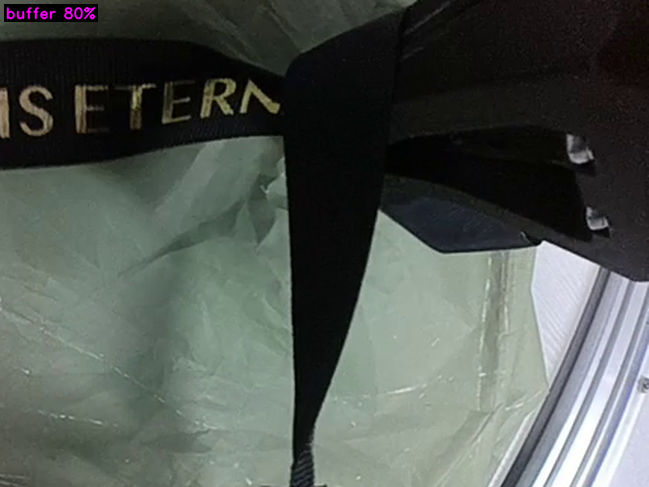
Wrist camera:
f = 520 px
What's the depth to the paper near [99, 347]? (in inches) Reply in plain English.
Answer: The photo places the paper near [99, 347] at a depth of 4.2in.
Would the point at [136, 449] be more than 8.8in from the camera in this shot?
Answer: No.
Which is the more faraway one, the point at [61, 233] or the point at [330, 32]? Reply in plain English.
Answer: Of the two, the point at [61, 233] and the point at [330, 32], the farther is the point at [330, 32].
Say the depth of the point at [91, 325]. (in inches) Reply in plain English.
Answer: The point at [91, 325] sits 4.1in from the camera.
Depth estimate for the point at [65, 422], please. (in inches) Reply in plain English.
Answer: From the lens, the point at [65, 422] is about 4.1in away.
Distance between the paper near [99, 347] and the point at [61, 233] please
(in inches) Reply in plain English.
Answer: The 3D distance between the paper near [99, 347] and the point at [61, 233] comes to 1.1in.
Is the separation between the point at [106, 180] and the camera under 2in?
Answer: No.
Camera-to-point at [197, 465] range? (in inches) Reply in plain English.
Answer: The point at [197, 465] sits 4.9in from the camera.
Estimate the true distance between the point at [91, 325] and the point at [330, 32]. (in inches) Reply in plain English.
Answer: Going straight from the point at [91, 325] to the point at [330, 32] covers 3.8in.
